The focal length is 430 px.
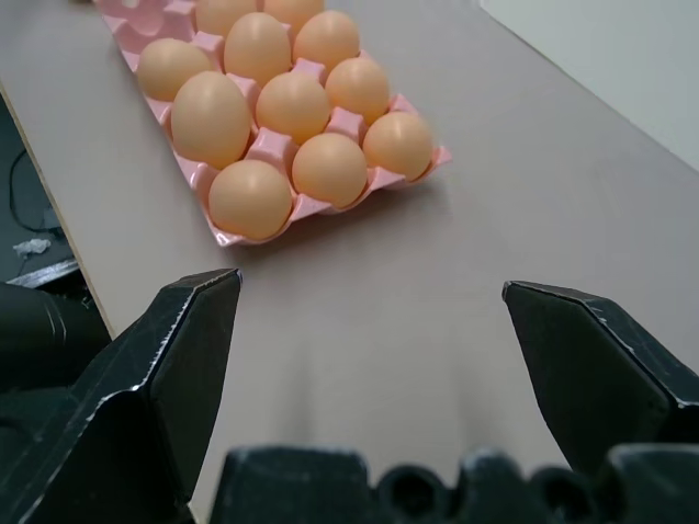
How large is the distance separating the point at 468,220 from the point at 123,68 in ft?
0.839

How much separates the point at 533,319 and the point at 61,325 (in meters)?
0.458

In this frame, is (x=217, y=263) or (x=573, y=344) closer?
(x=573, y=344)

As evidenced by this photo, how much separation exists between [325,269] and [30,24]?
0.980ft

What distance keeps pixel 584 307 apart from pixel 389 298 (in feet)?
0.469

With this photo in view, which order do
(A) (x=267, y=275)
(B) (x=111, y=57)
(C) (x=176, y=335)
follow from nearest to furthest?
1. (C) (x=176, y=335)
2. (A) (x=267, y=275)
3. (B) (x=111, y=57)

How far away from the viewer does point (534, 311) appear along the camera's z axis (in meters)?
0.091

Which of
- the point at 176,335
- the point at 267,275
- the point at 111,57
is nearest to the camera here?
the point at 176,335

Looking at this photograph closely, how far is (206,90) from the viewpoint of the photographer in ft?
0.714

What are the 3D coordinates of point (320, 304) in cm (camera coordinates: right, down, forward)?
(-1.4, 2.0, 21.1)

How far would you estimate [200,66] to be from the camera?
24.0cm

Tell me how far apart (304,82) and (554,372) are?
20.0 cm

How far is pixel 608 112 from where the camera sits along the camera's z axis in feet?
1.081

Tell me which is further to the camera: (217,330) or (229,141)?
(229,141)

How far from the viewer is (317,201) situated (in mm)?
214

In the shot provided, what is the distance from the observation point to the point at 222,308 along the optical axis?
8.7 centimetres

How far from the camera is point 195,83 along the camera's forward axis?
0.720 ft

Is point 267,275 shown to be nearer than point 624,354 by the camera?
No

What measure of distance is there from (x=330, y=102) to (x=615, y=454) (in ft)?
0.755

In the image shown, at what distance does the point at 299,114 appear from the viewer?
22.8 cm

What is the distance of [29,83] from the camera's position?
27.9 cm

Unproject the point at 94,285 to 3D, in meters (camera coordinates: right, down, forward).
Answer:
(-0.123, 0.011, 0.206)

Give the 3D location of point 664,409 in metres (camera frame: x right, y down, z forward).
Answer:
(0.042, 0.020, 0.059)
